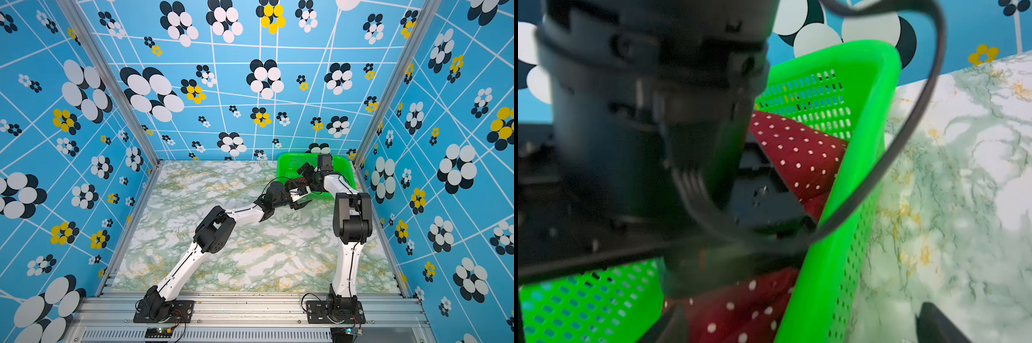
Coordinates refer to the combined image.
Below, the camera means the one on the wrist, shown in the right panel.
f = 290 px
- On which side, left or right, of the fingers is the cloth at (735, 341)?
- left
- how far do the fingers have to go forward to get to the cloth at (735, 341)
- around 2.2 cm
